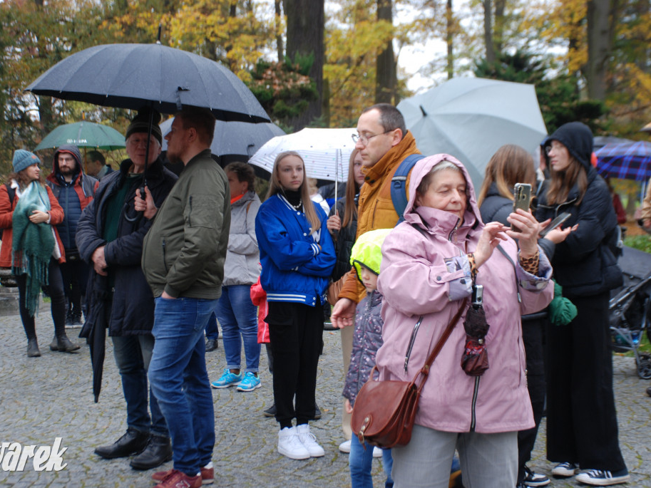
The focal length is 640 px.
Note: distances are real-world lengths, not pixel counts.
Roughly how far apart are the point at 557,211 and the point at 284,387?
2036 millimetres

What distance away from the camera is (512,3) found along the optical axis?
24690 mm

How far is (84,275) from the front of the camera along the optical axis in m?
7.81

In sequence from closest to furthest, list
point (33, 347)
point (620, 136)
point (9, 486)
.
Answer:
point (9, 486)
point (33, 347)
point (620, 136)

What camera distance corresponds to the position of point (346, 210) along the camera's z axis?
467 cm

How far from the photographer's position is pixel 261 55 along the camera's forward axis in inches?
649

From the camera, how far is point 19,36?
758 inches

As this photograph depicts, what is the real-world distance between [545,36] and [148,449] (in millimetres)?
17873

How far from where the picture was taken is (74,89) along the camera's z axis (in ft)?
11.0

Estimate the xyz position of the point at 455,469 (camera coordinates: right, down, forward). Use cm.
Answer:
(71, 123, 347)

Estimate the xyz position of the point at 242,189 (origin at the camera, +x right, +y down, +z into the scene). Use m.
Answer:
(-0.75, -0.50, 5.74)

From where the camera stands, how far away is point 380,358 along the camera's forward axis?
250 cm

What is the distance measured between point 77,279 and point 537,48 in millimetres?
17161

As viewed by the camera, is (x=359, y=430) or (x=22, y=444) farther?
(x=22, y=444)

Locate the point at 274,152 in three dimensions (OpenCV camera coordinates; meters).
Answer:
(-0.43, -0.78, 5.37)

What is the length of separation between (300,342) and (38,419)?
2.20 meters

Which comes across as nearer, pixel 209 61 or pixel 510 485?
pixel 510 485

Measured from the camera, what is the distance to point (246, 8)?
821 inches

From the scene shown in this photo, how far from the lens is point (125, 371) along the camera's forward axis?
3957mm

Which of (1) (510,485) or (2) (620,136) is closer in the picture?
(1) (510,485)

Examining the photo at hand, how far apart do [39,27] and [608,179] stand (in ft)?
55.5

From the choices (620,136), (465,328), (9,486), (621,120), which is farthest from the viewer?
(621,120)

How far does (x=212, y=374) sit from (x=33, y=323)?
7.33 ft
